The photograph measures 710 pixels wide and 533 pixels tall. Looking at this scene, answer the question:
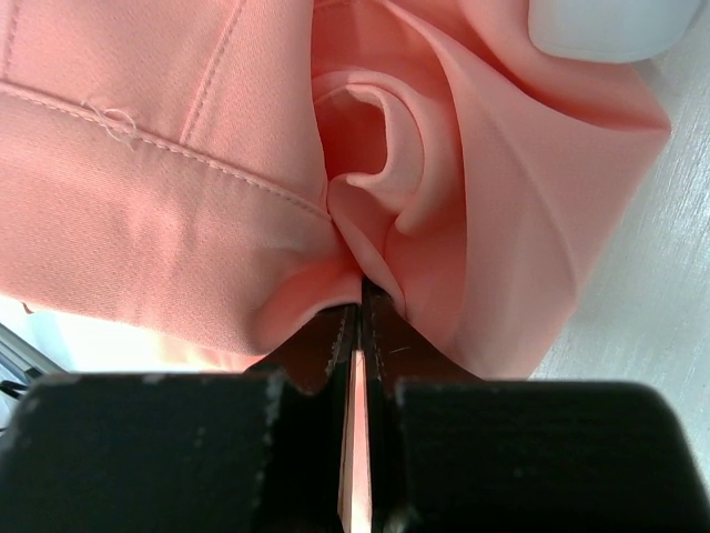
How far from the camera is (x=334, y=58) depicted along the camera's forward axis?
110 millimetres

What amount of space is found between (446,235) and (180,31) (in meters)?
0.078

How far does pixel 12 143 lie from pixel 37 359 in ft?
1.465

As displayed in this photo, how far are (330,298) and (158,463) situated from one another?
0.274 ft

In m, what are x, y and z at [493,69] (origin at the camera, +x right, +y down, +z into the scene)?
(0.031, -0.044, 0.099)

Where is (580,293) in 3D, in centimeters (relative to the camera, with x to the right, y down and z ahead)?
(6.1, 0.9, 11.8)

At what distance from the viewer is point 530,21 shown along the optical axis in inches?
3.62

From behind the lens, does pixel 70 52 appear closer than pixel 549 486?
No

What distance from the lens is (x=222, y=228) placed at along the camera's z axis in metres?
0.096

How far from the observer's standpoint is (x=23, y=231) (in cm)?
8.6

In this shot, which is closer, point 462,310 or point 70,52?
point 70,52

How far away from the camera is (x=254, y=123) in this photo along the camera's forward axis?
0.093 metres

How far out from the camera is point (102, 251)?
3.58 inches

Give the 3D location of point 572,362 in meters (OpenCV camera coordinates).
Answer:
(0.066, 0.031, 0.131)

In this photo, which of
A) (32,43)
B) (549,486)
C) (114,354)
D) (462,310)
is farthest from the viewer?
(114,354)

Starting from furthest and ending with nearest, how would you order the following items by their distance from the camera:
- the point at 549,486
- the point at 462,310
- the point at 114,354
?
the point at 114,354 > the point at 462,310 > the point at 549,486

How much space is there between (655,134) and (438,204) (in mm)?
51

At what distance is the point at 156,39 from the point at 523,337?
0.112m

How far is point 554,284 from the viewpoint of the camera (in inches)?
4.48

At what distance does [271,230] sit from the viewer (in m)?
0.101

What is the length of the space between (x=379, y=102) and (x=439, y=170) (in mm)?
22

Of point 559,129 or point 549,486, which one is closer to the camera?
point 549,486

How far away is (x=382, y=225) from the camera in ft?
0.398
